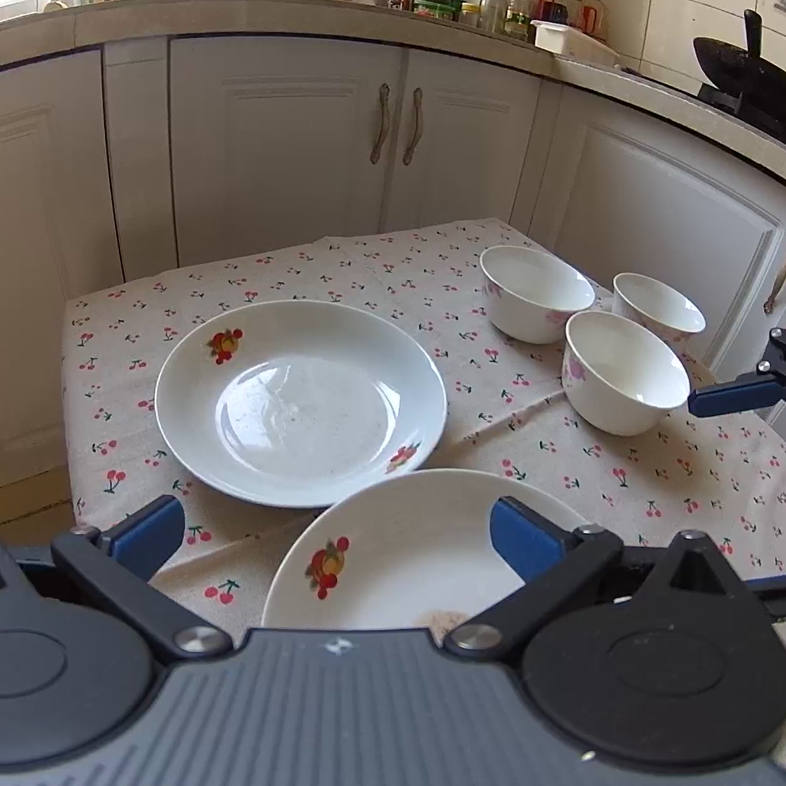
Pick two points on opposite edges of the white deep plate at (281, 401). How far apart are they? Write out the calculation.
Physical span ~ 17.6 cm
Opposite edges: (155, 404), (446, 404)
Span in the image = 446 - 155 = 291 px
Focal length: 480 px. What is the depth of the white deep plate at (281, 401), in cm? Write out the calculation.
Distance = focal length * physical span / span in the image = 480 * 17.6 / 291 = 29.0 cm
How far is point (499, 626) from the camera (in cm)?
6.2
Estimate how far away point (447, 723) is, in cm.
3.9
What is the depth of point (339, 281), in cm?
44.4
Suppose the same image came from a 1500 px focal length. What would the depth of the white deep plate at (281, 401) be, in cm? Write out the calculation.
Distance = focal length * physical span / span in the image = 1500 * 17.6 / 291 = 90.7 cm
